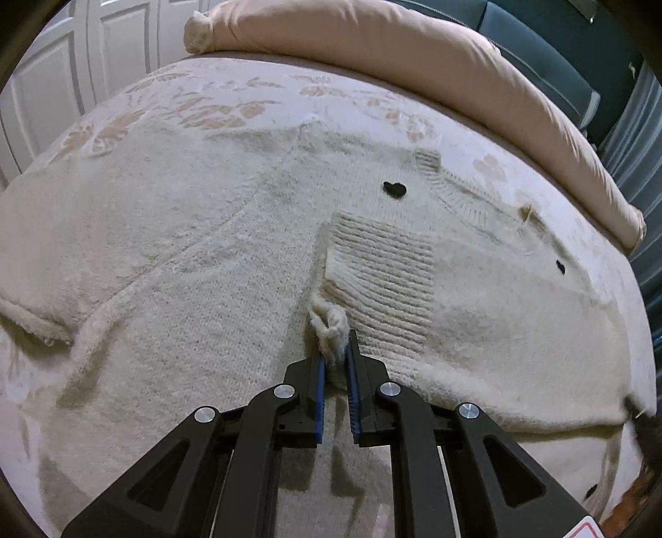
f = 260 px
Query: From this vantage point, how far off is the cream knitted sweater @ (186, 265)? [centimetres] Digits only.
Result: 12.7
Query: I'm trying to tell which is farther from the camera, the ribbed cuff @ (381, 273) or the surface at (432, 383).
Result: ribbed cuff @ (381, 273)
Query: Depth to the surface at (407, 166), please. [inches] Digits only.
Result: 8.6
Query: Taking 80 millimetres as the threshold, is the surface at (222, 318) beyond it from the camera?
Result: Yes
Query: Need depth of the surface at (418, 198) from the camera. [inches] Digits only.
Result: 7.7
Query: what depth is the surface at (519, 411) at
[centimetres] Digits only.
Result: 10.7
